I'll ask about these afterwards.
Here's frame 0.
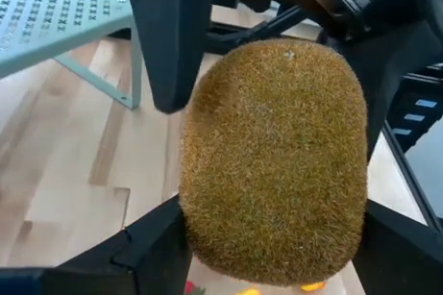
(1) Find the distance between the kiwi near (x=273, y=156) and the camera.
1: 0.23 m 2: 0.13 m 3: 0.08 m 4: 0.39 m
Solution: 3
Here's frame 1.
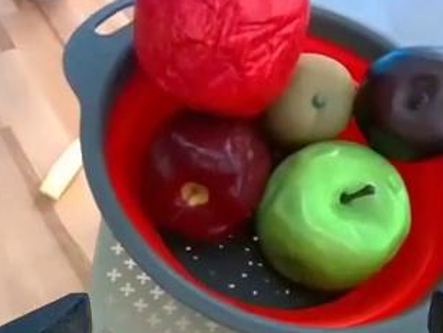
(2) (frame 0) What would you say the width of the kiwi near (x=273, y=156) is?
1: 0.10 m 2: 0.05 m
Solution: 2
